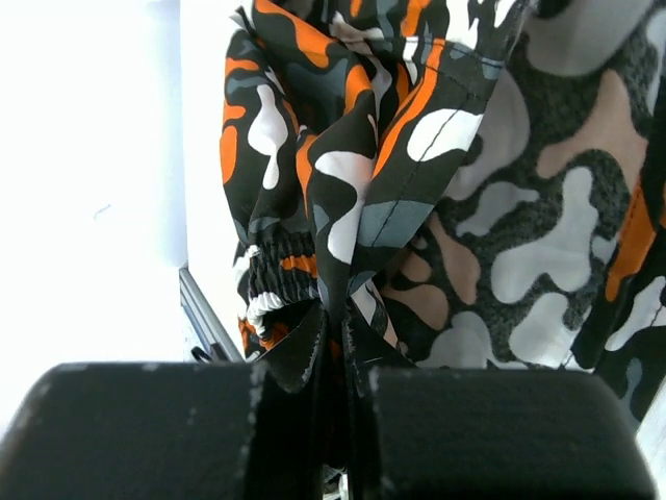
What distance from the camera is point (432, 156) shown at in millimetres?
123

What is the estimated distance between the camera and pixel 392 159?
129 millimetres

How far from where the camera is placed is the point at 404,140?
0.128 metres

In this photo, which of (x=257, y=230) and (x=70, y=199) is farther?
(x=70, y=199)

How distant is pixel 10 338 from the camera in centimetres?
62.8

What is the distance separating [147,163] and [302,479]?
25.79 inches

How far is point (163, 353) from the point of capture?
0.784 metres

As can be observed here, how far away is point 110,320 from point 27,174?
26.9cm

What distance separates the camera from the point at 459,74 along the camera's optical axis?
0.400ft

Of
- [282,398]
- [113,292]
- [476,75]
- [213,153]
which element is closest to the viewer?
[282,398]

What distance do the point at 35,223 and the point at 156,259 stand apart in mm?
178

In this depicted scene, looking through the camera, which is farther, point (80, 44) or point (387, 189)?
point (80, 44)

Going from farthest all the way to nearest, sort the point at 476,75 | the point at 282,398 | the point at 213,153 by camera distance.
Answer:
the point at 213,153 > the point at 476,75 > the point at 282,398

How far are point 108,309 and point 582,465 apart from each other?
78.8 cm

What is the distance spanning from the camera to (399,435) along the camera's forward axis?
3.3 cm

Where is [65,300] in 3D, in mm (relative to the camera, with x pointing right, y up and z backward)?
(-444, -73, -649)

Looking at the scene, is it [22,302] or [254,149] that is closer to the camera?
[254,149]

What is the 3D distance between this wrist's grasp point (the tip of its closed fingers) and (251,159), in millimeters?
63

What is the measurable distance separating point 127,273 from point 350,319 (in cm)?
68.0

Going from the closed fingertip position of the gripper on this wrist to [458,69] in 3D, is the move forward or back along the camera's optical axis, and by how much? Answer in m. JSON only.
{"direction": "back", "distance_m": 0.027}

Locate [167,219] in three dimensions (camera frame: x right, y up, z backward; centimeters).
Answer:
(-29.2, 5.8, -67.9)

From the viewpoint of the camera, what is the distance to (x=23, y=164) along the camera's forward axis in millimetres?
548

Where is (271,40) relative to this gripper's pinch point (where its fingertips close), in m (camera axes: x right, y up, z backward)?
(-0.030, 0.111, -0.030)

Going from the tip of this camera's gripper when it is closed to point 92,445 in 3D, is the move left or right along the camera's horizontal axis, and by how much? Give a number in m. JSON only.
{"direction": "left", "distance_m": 0.018}

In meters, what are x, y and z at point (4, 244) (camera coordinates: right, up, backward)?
(-0.479, 0.015, -0.575)

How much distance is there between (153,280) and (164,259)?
43 millimetres

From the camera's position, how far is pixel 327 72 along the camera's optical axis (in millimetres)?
171
